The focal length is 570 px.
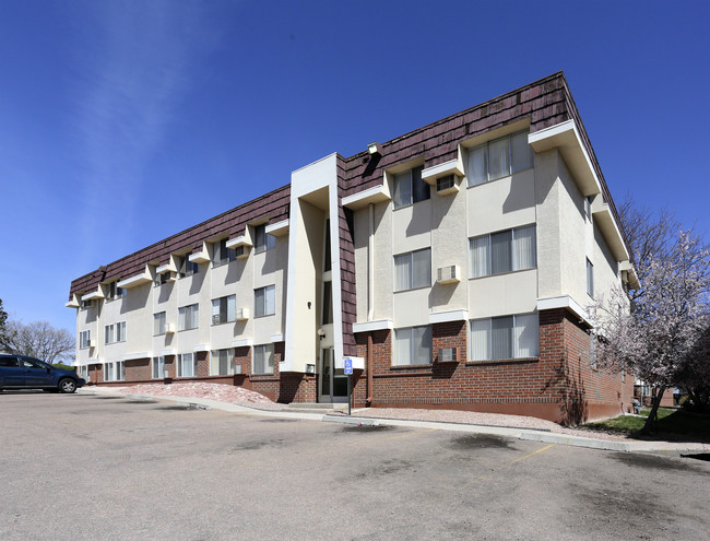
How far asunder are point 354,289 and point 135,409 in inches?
336

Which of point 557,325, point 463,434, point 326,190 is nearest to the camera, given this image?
point 463,434

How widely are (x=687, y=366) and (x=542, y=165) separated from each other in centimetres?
677

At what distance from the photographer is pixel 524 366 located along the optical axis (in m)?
16.4

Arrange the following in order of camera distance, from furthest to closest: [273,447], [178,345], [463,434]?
[178,345] → [463,434] → [273,447]

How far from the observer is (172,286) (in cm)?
3189

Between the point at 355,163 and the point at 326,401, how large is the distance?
941 cm

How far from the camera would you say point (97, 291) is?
38938mm

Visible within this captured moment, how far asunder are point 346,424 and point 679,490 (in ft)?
28.2

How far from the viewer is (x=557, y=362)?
622 inches

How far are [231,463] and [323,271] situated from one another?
1503cm

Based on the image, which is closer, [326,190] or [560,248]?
[560,248]

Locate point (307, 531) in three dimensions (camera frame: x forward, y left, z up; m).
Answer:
(5.89, 0.49, -2.70)

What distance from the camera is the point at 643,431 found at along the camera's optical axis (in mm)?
15227

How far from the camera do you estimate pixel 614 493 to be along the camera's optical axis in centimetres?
800

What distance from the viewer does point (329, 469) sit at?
8945mm

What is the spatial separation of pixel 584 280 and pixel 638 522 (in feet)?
43.4

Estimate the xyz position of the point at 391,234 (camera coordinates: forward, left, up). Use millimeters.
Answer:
(20547, -1319, 1299)

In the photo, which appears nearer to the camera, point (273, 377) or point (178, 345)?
point (273, 377)

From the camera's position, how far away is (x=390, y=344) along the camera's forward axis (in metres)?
19.8

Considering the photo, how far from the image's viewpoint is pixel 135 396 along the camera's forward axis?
25.0 metres

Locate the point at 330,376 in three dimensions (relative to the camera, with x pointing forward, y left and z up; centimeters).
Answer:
(2272, 98, -422)

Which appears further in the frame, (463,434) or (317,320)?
(317,320)
